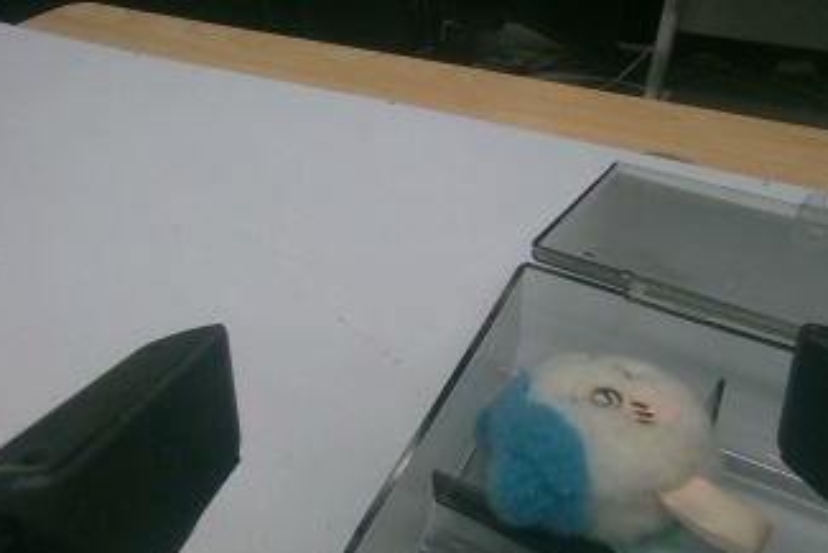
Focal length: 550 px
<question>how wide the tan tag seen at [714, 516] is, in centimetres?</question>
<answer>I'd put it at 1.0 centimetres.</answer>
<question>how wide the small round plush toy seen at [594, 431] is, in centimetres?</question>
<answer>I'd put it at 5.0 centimetres.</answer>
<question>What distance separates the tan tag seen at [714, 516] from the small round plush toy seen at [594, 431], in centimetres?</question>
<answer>Around 2.7 centimetres.</answer>
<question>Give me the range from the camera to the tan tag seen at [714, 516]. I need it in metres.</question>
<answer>The camera is 0.107 metres from the tan tag seen at [714, 516].</answer>
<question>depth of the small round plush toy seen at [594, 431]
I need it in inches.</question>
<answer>Maybe 4.7 inches.</answer>
